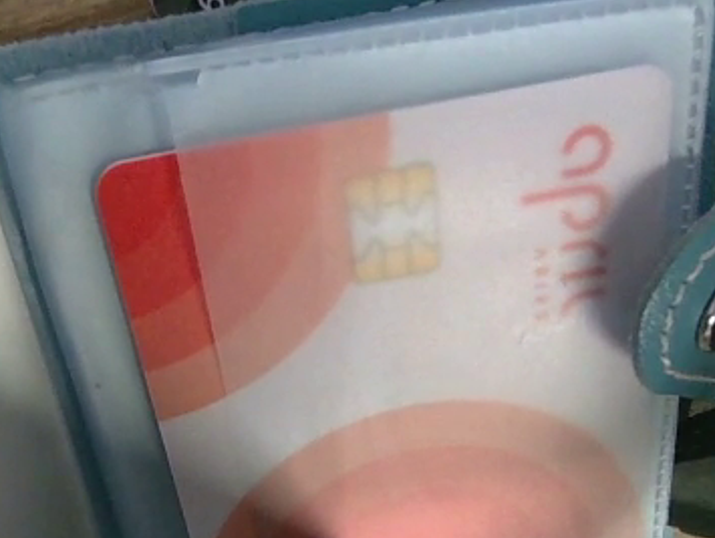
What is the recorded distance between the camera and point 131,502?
0.079 meters

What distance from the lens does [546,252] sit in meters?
0.080

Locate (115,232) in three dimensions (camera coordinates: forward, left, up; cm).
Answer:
(6.8, 2.1, 0.3)

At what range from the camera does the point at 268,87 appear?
6.8cm

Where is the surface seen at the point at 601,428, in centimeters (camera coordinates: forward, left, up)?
(9.0, -2.7, -1.8)

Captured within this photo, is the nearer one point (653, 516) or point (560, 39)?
point (560, 39)

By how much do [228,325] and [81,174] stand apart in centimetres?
1.9

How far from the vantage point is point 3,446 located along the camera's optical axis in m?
0.071

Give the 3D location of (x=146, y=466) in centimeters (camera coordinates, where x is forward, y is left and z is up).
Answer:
(7.8, 2.2, -2.0)

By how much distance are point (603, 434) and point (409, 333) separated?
2.8cm

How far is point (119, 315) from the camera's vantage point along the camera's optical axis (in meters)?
0.072

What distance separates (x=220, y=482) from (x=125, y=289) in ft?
0.079

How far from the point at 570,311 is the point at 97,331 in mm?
47

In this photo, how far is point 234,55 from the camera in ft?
0.218

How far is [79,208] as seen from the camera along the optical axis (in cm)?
6.7

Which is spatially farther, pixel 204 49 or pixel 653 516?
pixel 653 516

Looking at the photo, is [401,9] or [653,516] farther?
[653,516]

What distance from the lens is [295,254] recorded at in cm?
7.4

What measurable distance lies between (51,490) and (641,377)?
60mm

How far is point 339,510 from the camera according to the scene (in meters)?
0.086
